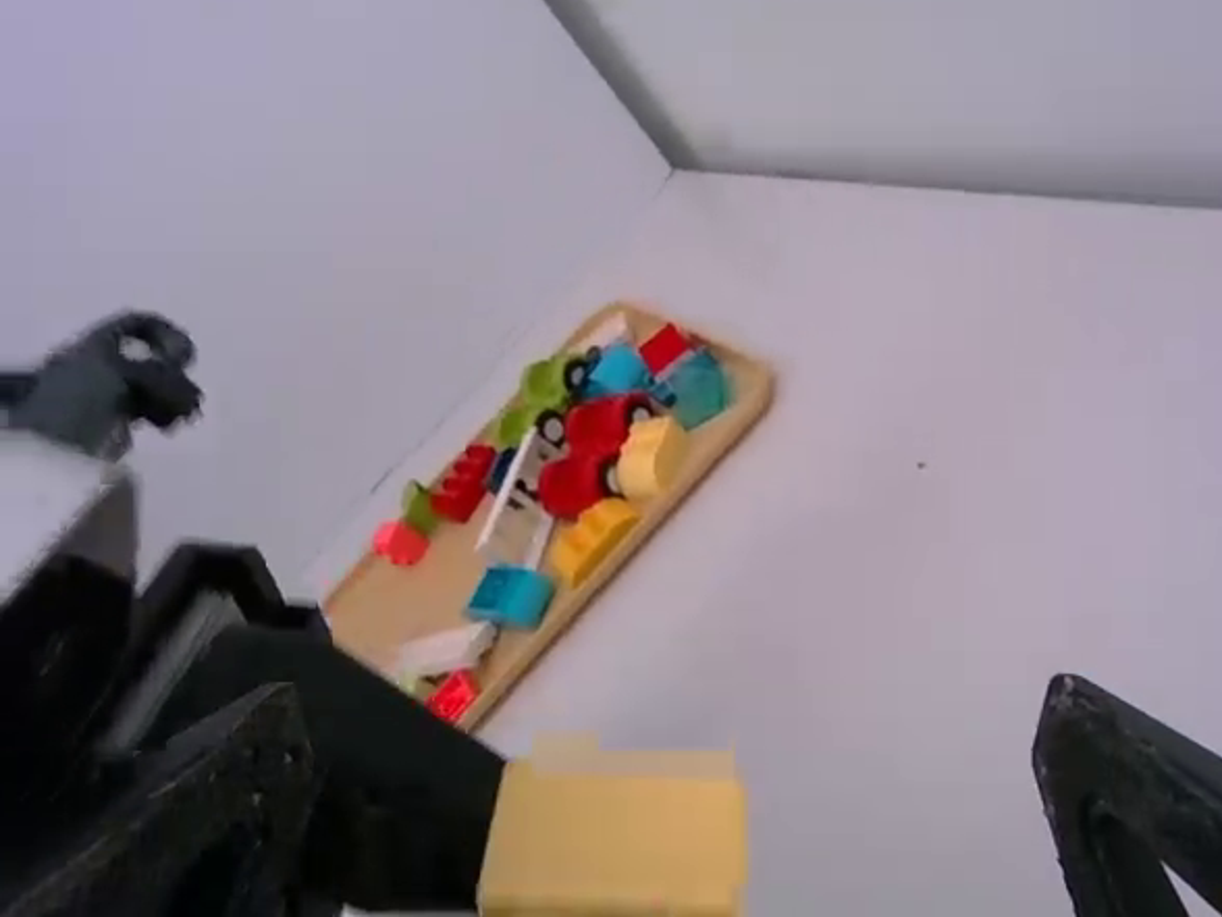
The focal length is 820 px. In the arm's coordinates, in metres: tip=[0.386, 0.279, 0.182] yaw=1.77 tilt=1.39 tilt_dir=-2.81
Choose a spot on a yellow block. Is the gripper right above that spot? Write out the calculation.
Yellow block: at (614, 834)
Spot straight below the gripper: (754, 786)
Gap right in the picture: about -0.017 m
Gap up in the picture: about -0.005 m
Picture right, in the arm's axes = (cos(yaw), sin(yaw)) = (cos(1.77), sin(1.77)) = (-0.198, 0.980)
Picture up, in the arm's axes = (-sin(yaw), cos(yaw)) = (-0.980, -0.198)
Move = gap right * picture right + gap up * picture up = -0.017 * (-0.198, 0.980) + (-0.005) * (-0.980, -0.198) = (0.008, -0.016) m
New position = tip + move = (0.386, 0.279) + (0.008, -0.016) = (0.394, 0.263) m
Distance to move = sqrt(0.008^2 + (-0.016)^2) = 0.018 m
Lined up (within 0.02 m)? 0.018 < 0.02, so yes
